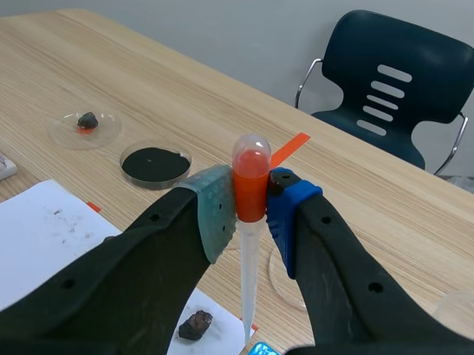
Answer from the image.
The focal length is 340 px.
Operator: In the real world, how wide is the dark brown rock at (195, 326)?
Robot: Width-wise, the dark brown rock at (195, 326) comes in at 0.7 inches.
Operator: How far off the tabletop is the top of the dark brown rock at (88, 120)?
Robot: The top of the dark brown rock at (88, 120) is 0.8 inches above the tabletop.
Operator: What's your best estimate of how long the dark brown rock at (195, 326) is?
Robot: The length of the dark brown rock at (195, 326) is about 1.1 inches.
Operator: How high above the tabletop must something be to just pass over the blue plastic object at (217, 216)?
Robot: The top of the blue plastic object at (217, 216) is 9.5 inches above the tabletop.
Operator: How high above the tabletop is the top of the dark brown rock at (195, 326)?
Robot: The top of the dark brown rock at (195, 326) is 0.9 inches above the tabletop.
